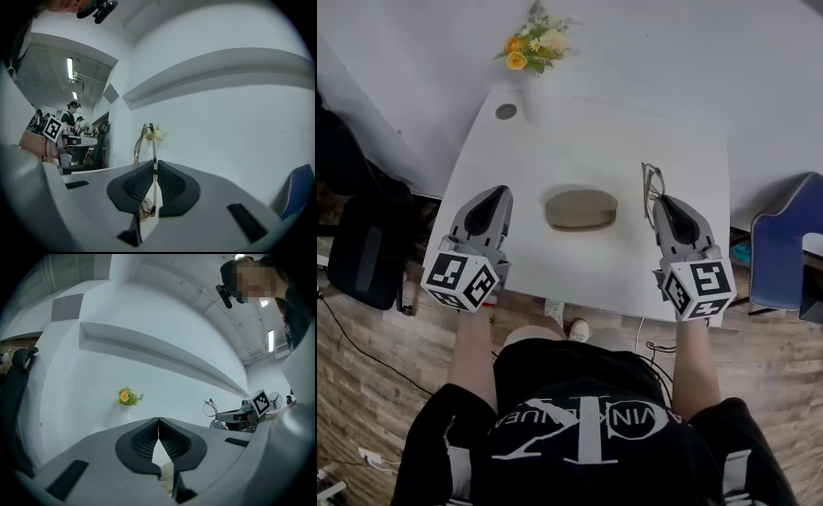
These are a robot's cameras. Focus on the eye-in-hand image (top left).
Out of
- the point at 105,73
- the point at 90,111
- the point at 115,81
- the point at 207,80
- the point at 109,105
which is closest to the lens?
the point at 207,80

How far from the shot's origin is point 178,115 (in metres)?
0.544

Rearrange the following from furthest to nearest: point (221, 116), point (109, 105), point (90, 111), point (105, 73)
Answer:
point (90, 111), point (105, 73), point (109, 105), point (221, 116)

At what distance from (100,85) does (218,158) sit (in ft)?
12.888

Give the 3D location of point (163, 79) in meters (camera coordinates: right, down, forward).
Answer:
(0.050, -0.386, 0.566)

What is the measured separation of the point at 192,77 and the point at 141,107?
23.62 inches

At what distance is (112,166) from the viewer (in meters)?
0.790

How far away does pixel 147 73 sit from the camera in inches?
23.42

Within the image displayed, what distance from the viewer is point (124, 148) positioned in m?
0.875

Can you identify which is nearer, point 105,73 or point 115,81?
point 115,81

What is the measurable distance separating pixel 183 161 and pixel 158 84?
678 mm

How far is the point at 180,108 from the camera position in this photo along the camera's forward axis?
53.4 cm

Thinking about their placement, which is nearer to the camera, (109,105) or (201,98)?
(201,98)

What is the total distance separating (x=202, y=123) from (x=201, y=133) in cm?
6.6

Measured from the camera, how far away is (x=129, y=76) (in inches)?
33.76

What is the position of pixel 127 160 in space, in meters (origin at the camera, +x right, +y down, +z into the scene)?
(-0.398, 0.470, 0.894)

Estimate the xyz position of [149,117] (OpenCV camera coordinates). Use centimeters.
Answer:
(-7.8, -7.4, 73.1)

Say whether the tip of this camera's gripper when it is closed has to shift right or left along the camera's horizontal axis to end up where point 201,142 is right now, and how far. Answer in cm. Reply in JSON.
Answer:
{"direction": "right", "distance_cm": 27.7}

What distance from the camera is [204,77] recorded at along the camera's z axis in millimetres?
433

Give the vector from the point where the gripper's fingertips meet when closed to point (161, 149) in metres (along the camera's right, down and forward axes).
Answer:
(0.040, 0.151, 0.493)

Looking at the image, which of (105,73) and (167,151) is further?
(105,73)

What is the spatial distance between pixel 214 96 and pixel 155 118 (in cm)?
49.7

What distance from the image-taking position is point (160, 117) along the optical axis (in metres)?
0.644

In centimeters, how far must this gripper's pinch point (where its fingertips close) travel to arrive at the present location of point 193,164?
45.3

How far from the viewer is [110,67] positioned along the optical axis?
1.916m

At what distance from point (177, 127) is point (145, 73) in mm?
560

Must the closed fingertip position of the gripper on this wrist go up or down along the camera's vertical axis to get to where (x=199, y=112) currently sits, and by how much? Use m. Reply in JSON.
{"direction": "up", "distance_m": 0.134}
